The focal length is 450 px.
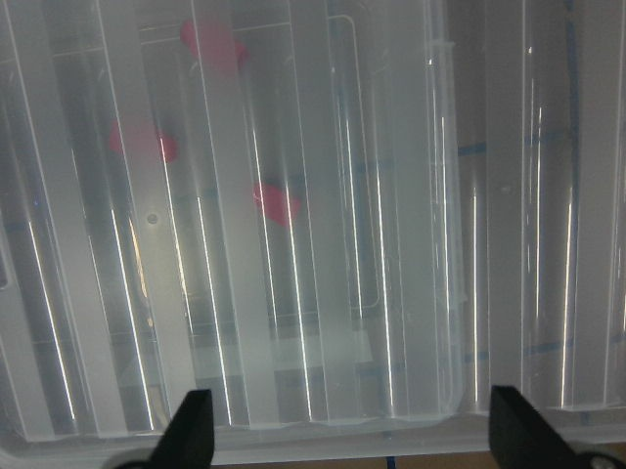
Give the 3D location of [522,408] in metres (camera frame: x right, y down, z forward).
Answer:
(0.058, 0.051, 0.128)

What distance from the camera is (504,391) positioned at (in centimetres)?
13.8

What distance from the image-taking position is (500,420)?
0.14 m

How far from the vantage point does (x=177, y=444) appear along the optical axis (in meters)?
0.11

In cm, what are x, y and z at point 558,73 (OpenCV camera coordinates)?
(24.6, -16.3, 46.4)

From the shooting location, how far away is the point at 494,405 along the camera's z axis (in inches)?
5.60

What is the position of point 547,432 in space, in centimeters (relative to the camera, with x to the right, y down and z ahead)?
(5.9, 5.2, 11.5)

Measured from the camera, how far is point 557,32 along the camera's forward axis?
1.494 ft

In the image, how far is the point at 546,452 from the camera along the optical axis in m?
0.11

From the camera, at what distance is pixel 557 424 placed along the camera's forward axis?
0.51 metres

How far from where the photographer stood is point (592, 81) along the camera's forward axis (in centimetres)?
46.5

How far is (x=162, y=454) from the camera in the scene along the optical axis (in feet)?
0.36
